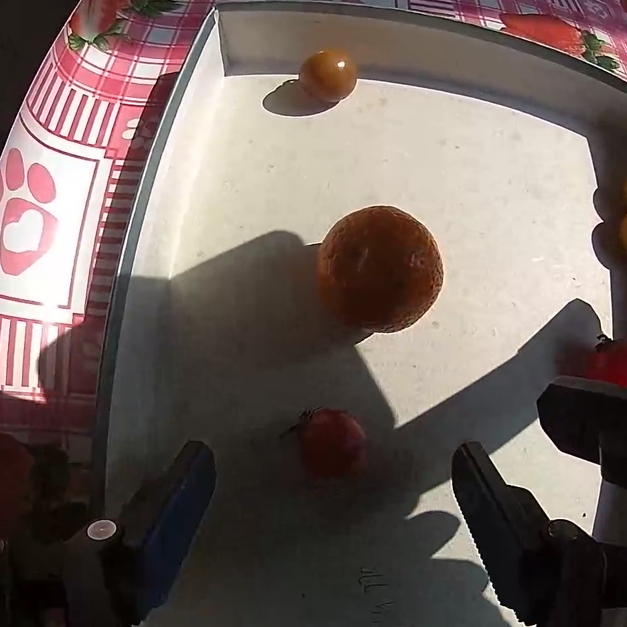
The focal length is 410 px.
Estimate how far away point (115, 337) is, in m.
0.109
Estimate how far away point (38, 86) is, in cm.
10.4
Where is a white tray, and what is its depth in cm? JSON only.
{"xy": [463, 163], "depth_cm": 15.0}
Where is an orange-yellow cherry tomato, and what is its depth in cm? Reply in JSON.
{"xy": [327, 74], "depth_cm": 13.5}
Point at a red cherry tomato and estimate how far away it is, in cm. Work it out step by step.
Pixel: (333, 441)
Opposite edges: (317, 408), (345, 476)
Apparent size = sqrt((345 - 317)**2 + (476 - 408)**2) = 74 px
Physical size ~ 2.2 cm
Depth = focal length * physical size / apparent size = 410 * 2.2 / 74 = 12.2 cm
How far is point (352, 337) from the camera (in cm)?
14.0
